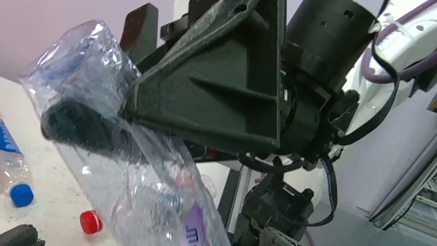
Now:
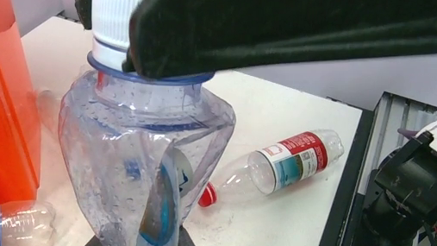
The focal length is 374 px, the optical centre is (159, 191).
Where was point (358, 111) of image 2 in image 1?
[227, 169]
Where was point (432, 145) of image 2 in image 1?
[284, 179]
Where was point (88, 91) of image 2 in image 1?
moved
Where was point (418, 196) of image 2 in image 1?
[276, 220]
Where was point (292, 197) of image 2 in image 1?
hidden
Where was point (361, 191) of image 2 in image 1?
[231, 230]
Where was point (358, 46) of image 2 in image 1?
moved
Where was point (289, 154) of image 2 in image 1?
[170, 190]
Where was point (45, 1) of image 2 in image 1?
out of view
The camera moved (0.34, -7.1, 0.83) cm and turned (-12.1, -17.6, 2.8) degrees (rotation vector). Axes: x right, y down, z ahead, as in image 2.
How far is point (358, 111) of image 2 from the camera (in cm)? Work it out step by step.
Same point in image 1: (227, 169)
Lens distortion: small
Corrected for the turn = (227, 169) rotated by (12.1, 17.6, -2.8) degrees = (360, 72)
Disparity in y = 72 - 111 = -39 px
Pixels from centre = 72 - 191 = -119 px
Depth = (focal length × move down - pixels from centre × move ahead) / disparity = (374 × (-7.1) - (-119) × 0.83) / (-39) = (-2655.4 - (-98.77)) / (-39) = -2556.63 / (-39) = 65.6 cm
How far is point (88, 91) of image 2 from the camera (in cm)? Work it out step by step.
Same point in image 1: it moved, so can't triangulate
Depth ≈ 9.5 cm
